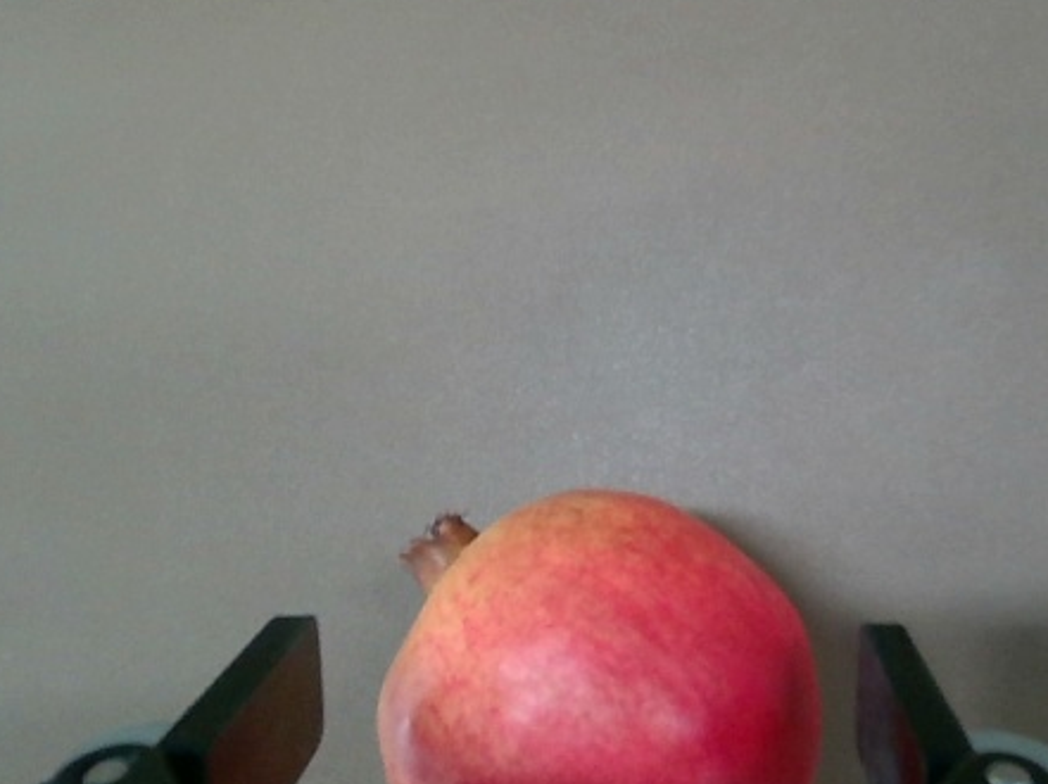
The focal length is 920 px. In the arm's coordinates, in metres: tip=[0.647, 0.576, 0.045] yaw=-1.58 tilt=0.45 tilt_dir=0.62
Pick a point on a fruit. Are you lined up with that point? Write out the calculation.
Fruit: pixel (600, 687)
Going straight down, the gripper lands at: (596, 644)
Error right in the image ≈ 0.008 m
Error up in the image ≈ -0.004 m
Image right, in the arm's axes = (cos(yaw), sin(yaw)) = (cos(-1.58), sin(-1.58)) = (-0.009, -1.000)
Image up, in the arm's axes = (-sin(yaw), cos(yaw)) = (1.000, -0.009)
Move = error right * image right + error up * image up = 0.008 * (-0.009, -1.000) + (-0.004) * (1.000, -0.009) = (-0.004, -0.008) m
New position = tip + move = (0.647, 0.576) + (-0.004, -0.008) = (0.643, 0.568) m
Distance to move = sqrt((-0.004)^2 + (-0.008)^2) = 0.009 m
Lined up (within 0.02 m)? 0.009 < 0.02, so yes
